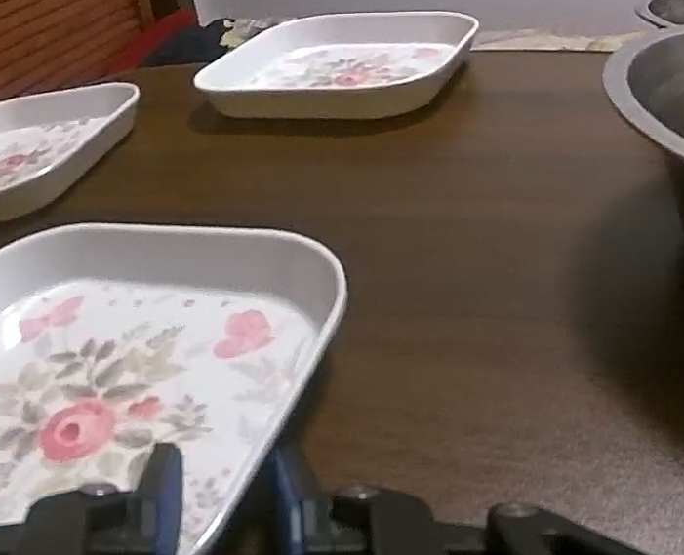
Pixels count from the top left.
The spot at x=367, y=410 sits 18.9 cm from the camera.
For the spot at x=135, y=252 versus the spot at x=582, y=142, closer to the camera is the spot at x=135, y=252.
Relative to the camera, the spot at x=353, y=69 sits at a depth of 43.2 cm.
The spot at x=408, y=453 has a depth from the camera of 17.5 cm.
Going straight from the spot at x=353, y=69 to the spot at x=582, y=142 covers 17.0 cm.
